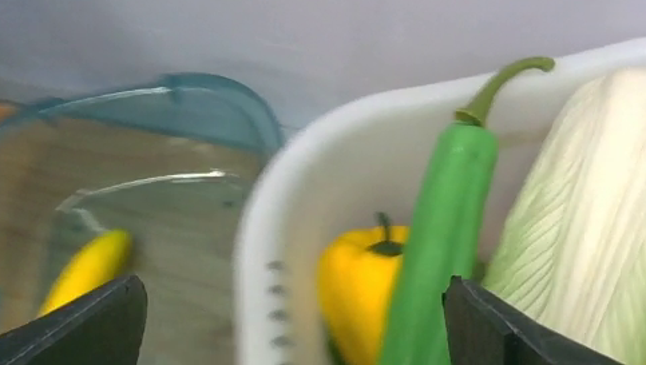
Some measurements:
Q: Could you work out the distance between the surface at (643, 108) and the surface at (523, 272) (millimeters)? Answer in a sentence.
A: The real-world distance between the surface at (643, 108) and the surface at (523, 272) is approximately 88 millimeters.
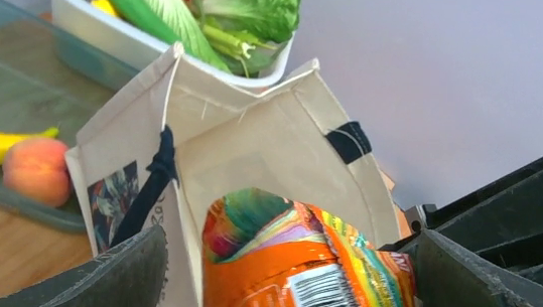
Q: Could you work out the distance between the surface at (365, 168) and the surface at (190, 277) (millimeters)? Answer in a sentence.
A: The real-world distance between the surface at (365, 168) and the surface at (190, 277) is approximately 195 millimeters.
